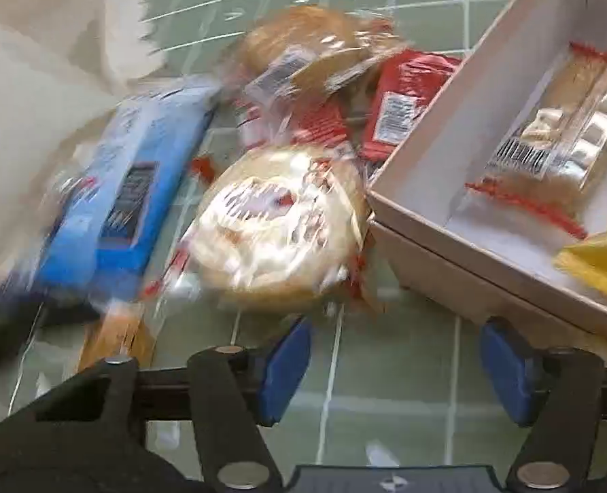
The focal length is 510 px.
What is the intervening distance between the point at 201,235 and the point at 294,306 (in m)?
0.051

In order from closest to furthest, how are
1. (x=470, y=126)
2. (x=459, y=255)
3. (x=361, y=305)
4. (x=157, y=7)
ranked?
(x=459, y=255), (x=470, y=126), (x=361, y=305), (x=157, y=7)

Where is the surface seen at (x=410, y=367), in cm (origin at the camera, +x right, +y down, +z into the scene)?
(4.0, 4.7, 18.8)

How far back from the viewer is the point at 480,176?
20.6cm

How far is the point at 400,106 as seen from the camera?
232 mm

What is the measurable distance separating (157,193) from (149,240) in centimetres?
2.6

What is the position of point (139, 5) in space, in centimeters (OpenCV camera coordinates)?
(-16.7, -22.5, 43.0)

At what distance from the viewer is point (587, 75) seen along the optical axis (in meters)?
0.192

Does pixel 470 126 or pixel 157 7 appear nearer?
pixel 470 126

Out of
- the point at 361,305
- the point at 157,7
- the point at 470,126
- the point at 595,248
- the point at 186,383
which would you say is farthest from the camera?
the point at 157,7

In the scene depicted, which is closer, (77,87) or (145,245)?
(145,245)

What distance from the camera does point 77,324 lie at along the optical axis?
266 mm

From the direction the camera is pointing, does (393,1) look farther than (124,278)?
Yes

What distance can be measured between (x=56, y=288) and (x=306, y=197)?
0.179 metres

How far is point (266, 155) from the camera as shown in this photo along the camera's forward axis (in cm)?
22.9

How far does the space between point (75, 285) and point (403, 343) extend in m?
0.194

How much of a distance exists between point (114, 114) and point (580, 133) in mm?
284

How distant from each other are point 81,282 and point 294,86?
6.47 inches

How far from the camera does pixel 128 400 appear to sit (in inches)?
3.03

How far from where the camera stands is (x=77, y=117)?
0.328 m

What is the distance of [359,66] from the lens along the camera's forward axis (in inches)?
9.04

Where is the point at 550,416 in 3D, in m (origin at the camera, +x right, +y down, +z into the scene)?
(0.035, 0.026, 0.066)

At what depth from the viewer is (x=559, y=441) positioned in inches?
2.33
